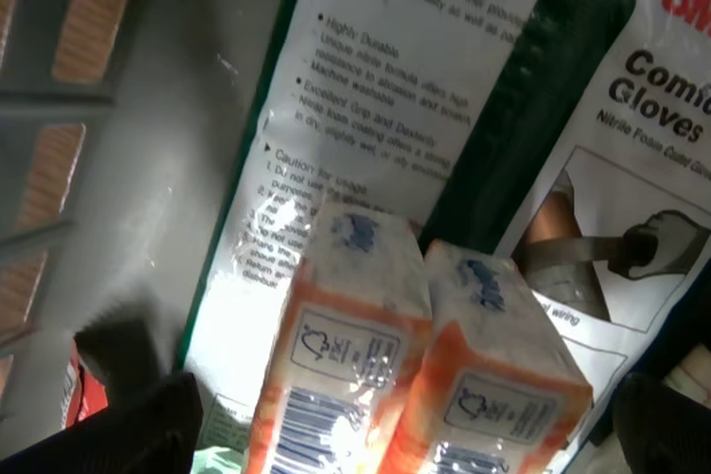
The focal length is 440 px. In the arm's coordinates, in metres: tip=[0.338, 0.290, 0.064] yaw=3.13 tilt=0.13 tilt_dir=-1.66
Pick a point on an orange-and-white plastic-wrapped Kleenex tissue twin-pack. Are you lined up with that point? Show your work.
Orange-and-white plastic-wrapped Kleenex tissue twin-pack: at (357, 326)
Going straight down, the gripper lands at: (399, 396)
Offset right in the picture ≈ -0.007 m
Offset up in the picture ≈ 0.028 m
Picture right, in the arm's axes = (cos(yaw), sin(yaw)) = (cos(3.13), sin(3.13)) = (-1.000, 0.012)
Picture up, in the arm's axes = (-sin(yaw), cos(yaw)) = (-0.012, -1.000)
Move = offset right × picture right + offset up × picture up = -0.007 × (-1.000, 0.012) + 0.028 × (-0.012, -1.000) = (0.007, -0.028) m
New position = tip + move = (0.338, 0.290) + (0.007, -0.028) = (0.345, 0.262) m
Distance to move = √(0.007² + (-0.028)²) = 0.029 m
Lined up (within 0.02 m)? 0.029 ≥ 0.02, so no
